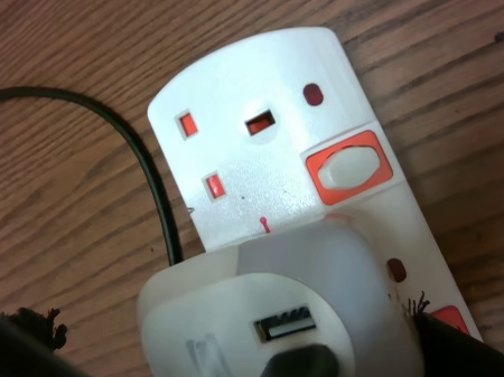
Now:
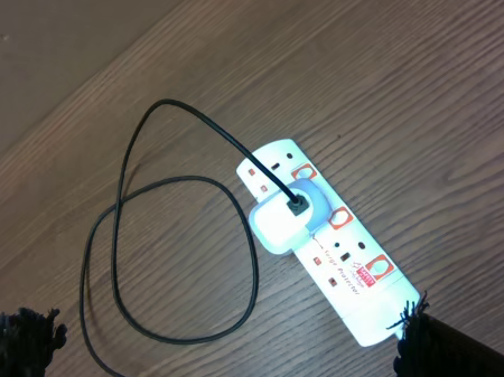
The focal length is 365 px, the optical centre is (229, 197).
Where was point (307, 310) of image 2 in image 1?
out of view
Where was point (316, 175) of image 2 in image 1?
[387, 175]
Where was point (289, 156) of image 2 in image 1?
[312, 94]
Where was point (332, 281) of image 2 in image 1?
out of view
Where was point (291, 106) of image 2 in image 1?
out of view
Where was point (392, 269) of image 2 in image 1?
out of view
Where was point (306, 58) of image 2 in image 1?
out of view
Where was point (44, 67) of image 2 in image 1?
out of view
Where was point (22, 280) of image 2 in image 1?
out of view
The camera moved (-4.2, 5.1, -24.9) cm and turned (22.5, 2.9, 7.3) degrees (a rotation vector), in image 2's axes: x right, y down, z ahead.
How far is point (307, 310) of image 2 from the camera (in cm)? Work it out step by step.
In image 1: out of view, so can't triangulate
Depth by eye ≈ 34.4 cm
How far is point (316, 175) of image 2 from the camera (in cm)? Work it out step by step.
In image 1: (387, 175)
Lens distortion: small
With the camera's turn undone = (387, 175) rotated by (-22.5, -2.9, -7.3) degrees = (377, 302)
Disparity in y = 302 - 175 = 127 px
Pixels from centre = 302 - 197 = 105 px
Depth = (focal length · move down - pixels from centre · move ahead) / disparity = (365 · 5.1 - 105 · (-24.9)) / 127 = (1861.5 - (-2614.5)) / 127 = 4476 / 127 = 35.2 cm
